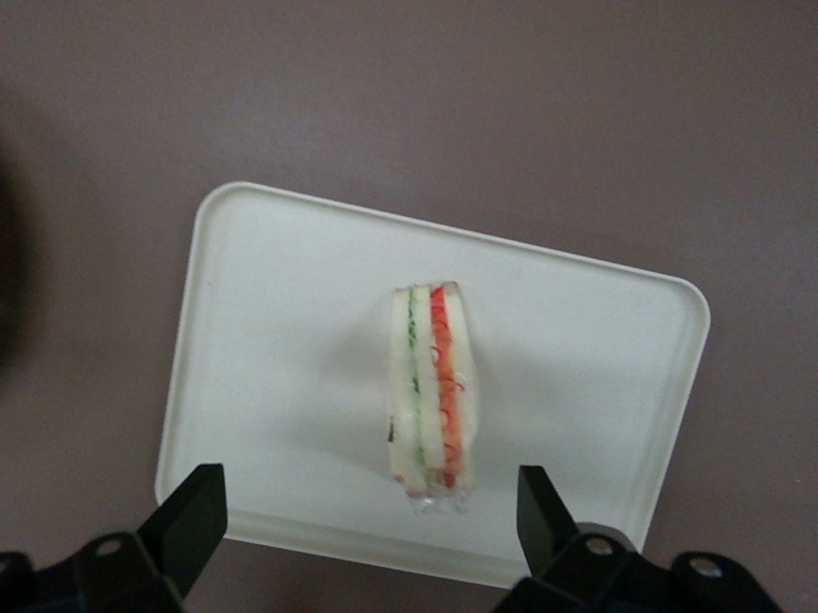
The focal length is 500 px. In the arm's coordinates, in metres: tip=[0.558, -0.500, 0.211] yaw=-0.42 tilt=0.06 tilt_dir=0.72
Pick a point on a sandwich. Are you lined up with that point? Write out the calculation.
Sandwich: pixel (431, 390)
Spot straight below the gripper: (387, 352)
Offset right in the picture ≈ 0.028 m
Offset up in the picture ≈ -0.012 m
Picture right, in the arm's axes = (cos(yaw), sin(yaw)) = (cos(-0.42), sin(-0.42)) = (0.913, -0.408)
Picture up, in the arm's axes = (-sin(yaw), cos(yaw)) = (0.408, 0.913)
Move = offset right * picture right + offset up * picture up = 0.028 * (0.913, -0.408) + (-0.012) * (0.408, 0.913) = (0.021, -0.022) m
Goal = tip + move = (0.558, -0.500) + (0.021, -0.022) = (0.579, -0.522) m
Length of the move = sqrt(0.021^2 + (-0.022)^2) = 0.030 m
Lined up (within 0.02 m)? 0.030 >= 0.02, so no
